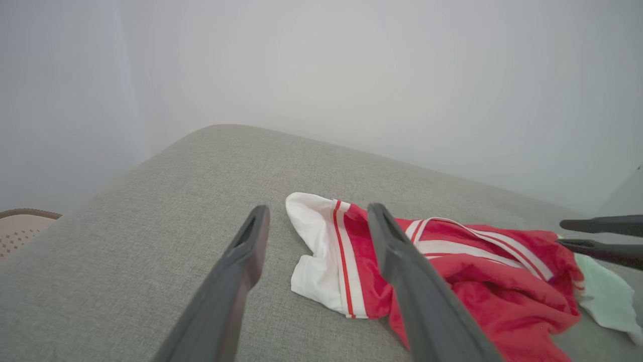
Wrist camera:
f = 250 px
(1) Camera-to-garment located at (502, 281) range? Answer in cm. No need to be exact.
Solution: 20 centimetres.
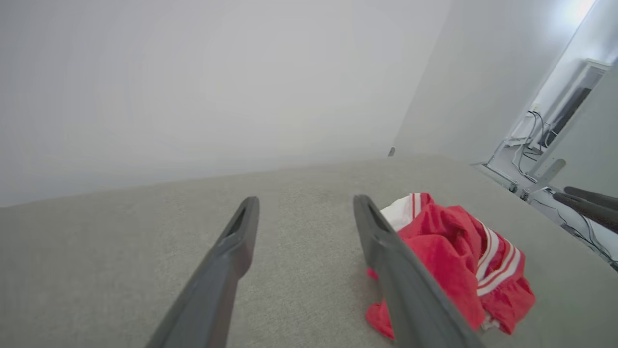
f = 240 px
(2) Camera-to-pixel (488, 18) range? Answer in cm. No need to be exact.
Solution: 77 centimetres.
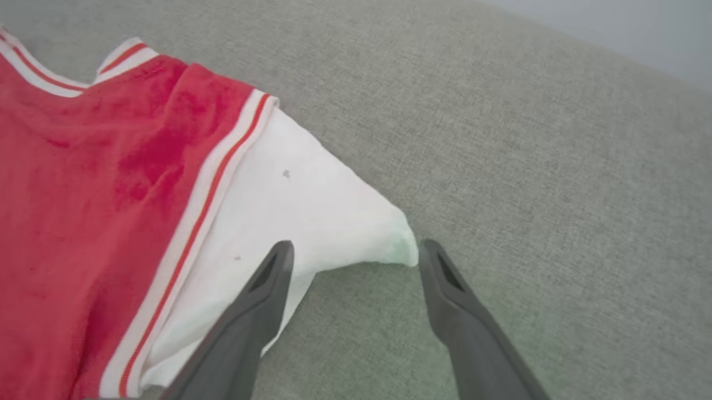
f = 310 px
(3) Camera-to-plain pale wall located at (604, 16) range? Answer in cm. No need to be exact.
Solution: 33 centimetres.
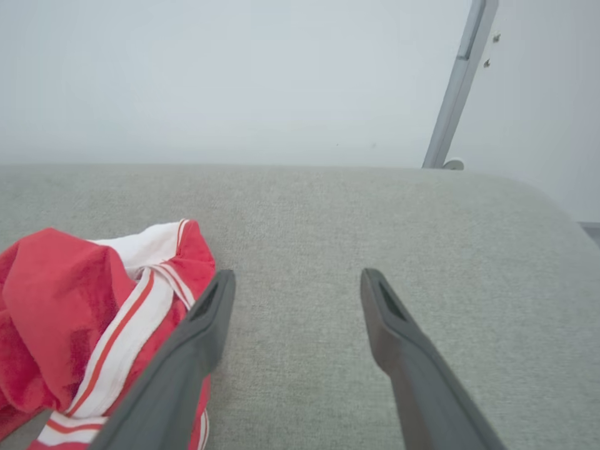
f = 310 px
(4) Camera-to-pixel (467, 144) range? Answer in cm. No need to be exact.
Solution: 66 centimetres.
